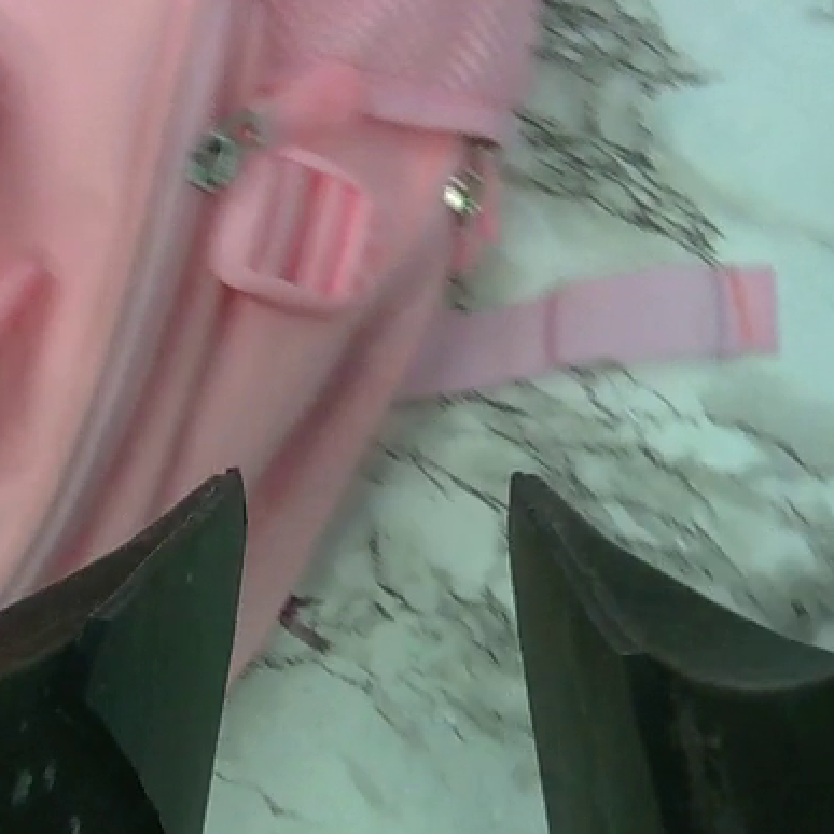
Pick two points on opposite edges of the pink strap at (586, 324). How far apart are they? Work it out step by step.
Actual size: about 2.6 cm
Edges: (581, 280), (592, 363)
Size in pixels = sqrt((592 - 581)^2 + (363 - 280)^2) = 84 px
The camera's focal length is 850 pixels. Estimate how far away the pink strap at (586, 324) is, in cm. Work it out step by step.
Distance = focal length * actual size / size in pixels = 850 * 2.6 / 84 = 26.3 cm
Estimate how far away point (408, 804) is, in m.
0.261
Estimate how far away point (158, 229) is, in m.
0.160
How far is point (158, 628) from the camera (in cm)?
9.3
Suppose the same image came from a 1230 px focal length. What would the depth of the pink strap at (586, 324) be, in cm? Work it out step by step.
Distance = focal length * actual size / size in pixels = 1230 * 2.6 / 84 = 38.1 cm
